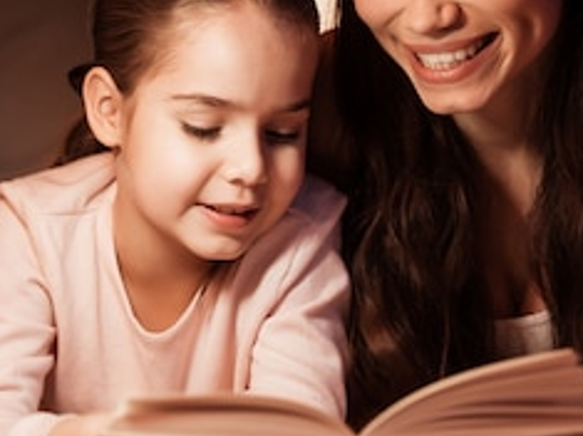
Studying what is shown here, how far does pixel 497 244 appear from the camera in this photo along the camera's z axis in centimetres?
191

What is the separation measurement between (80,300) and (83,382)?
3.1 inches

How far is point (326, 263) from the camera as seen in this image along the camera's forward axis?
1.72 metres

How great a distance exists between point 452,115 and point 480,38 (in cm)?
17

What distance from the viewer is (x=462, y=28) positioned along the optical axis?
1712 mm

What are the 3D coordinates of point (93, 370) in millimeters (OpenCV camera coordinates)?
(-187, 144, 1728)

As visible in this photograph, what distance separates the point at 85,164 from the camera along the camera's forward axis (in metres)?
1.80

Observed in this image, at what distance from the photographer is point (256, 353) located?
5.48ft

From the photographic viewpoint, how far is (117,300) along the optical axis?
1717 mm

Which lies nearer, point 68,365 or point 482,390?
point 482,390

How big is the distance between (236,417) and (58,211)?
24.7 inches

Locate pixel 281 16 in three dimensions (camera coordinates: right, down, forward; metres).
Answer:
(-0.01, -0.18, 1.60)

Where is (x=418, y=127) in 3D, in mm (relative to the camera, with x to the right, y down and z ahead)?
(128, -92, 1870)

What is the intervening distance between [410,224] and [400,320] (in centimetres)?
10

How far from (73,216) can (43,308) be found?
0.31 feet

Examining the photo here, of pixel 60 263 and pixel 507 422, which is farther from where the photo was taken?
pixel 60 263

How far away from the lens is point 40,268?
1.71 m

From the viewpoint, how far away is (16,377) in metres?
1.65

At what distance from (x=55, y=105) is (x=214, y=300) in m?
0.71

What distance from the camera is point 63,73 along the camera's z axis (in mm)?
2365
